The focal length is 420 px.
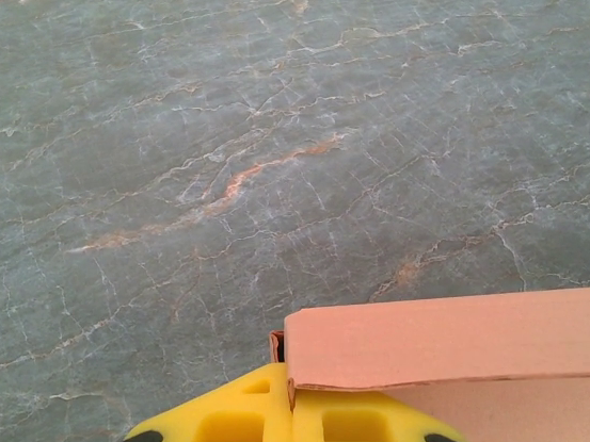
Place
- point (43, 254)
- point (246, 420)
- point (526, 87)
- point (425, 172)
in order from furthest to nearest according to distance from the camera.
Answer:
point (526, 87) > point (425, 172) > point (43, 254) > point (246, 420)

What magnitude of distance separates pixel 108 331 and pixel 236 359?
2.63 inches

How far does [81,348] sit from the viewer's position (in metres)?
0.202

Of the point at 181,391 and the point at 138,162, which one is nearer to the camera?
the point at 181,391

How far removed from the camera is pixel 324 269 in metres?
0.228

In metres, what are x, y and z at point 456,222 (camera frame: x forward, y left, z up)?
(0.246, -0.094, -0.001)

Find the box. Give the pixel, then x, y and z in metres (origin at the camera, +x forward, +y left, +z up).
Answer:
[463,344], at (0.080, -0.032, -0.024)

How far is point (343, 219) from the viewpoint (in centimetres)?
24.6

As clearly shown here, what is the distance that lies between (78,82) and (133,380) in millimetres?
229

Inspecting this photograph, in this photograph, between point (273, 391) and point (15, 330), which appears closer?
point (273, 391)

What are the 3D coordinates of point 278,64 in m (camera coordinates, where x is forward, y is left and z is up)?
(0.323, 0.012, 0.120)

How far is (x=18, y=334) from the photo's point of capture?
0.205 meters

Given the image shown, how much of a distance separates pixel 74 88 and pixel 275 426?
316 mm

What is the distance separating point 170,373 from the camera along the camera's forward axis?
19.6 centimetres

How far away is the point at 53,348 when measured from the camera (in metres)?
0.202

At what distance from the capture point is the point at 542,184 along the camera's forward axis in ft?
0.860

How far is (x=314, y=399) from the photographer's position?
7.3 cm
